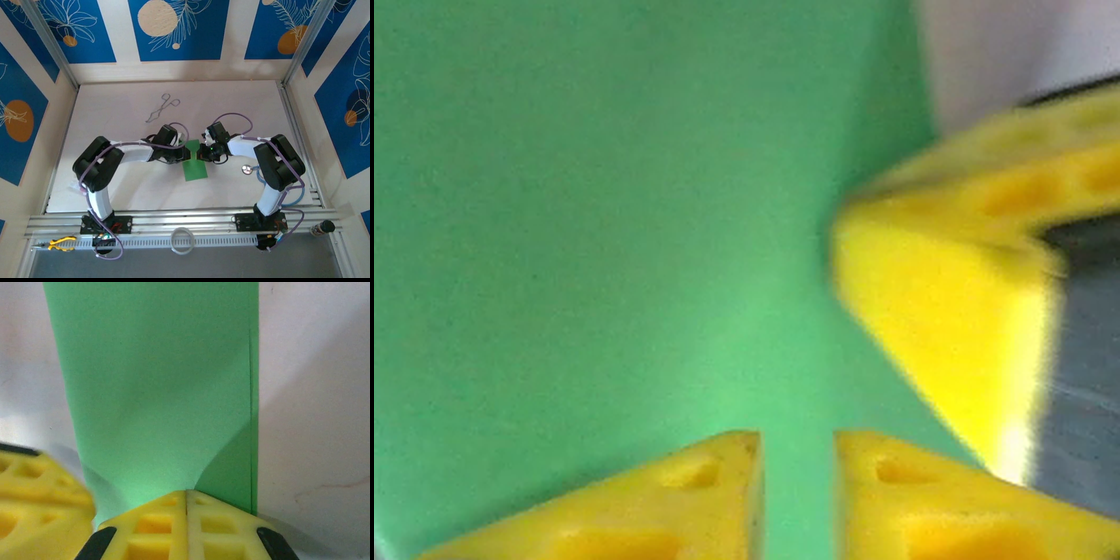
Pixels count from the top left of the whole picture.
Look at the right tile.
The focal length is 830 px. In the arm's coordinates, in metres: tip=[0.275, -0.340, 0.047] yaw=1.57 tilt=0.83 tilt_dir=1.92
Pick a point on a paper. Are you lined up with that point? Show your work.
Paper: at (529, 39)
Where the gripper would land if it went straight down: (668, 404)
Offset right in the image ≈ -0.017 m
Offset up in the image ≈ 0.049 m
Image right, in the arm's axes = (cos(yaw), sin(yaw)) = (cos(1.57), sin(1.57)) = (0.001, 1.000)
Image up, in the arm's axes = (-sin(yaw), cos(yaw)) = (-1.000, 0.001)
Move = offset right * image right + offset up * image up = -0.017 * (0.001, 1.000) + 0.049 * (-1.000, 0.001) = (-0.049, -0.017) m
New position = tip + move = (0.275, -0.340) + (-0.049, -0.017) = (0.226, -0.357) m
Length of the move = sqrt((-0.049)^2 + (-0.017)^2) = 0.052 m
Lined up (within 0.02 m)? 0.052 >= 0.02, so no
